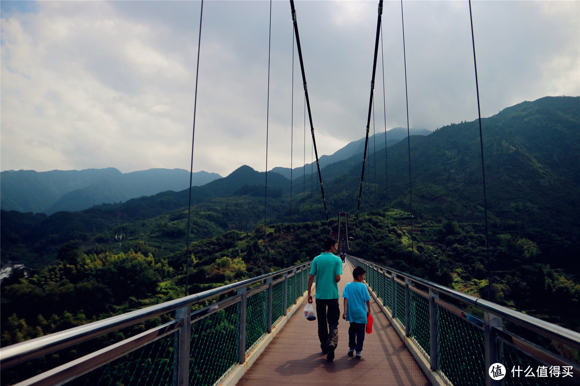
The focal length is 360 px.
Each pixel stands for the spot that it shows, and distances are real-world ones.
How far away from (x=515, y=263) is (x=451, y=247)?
302 inches

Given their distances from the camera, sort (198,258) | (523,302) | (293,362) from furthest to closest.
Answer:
1. (198,258)
2. (523,302)
3. (293,362)

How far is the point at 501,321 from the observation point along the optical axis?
6.68 feet

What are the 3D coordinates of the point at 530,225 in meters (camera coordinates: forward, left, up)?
(54.12, -36.52, -5.02)

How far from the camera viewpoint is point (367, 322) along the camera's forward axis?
3.66 m

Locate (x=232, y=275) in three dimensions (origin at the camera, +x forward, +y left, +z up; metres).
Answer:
(39.84, 6.46, -9.22)

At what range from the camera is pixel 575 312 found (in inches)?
1284

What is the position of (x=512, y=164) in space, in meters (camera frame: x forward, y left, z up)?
(74.56, -46.49, 6.02)

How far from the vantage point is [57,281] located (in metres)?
43.3

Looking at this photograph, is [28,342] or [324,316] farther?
[324,316]

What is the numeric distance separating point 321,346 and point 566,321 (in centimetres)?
3666

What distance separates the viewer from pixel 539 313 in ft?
104

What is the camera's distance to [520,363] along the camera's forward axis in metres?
1.93

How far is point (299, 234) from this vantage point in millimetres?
50906

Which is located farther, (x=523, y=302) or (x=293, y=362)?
(x=523, y=302)

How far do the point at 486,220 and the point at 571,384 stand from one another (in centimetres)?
266

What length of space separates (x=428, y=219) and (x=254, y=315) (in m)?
67.7

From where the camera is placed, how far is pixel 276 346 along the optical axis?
4.20m

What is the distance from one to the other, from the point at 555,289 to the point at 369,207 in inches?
1785

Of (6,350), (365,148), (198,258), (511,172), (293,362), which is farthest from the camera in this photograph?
(511,172)

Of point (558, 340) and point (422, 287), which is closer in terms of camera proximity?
point (558, 340)

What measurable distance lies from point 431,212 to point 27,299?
211ft

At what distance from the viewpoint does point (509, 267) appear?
141 feet
